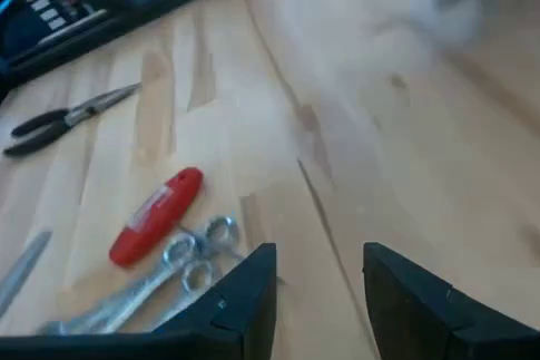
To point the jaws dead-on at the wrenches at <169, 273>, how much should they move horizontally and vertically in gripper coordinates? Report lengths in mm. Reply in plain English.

The alignment correction needed for the wrenches at <169, 273> in the tool frame is 84 millimetres to the left and 53 millimetres down.

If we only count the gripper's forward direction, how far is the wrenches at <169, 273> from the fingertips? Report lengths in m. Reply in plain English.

Ignoring sideways offset, the wrenches at <169, 273> is ahead of the fingertips along the gripper's pointing direction by 0.076 metres.

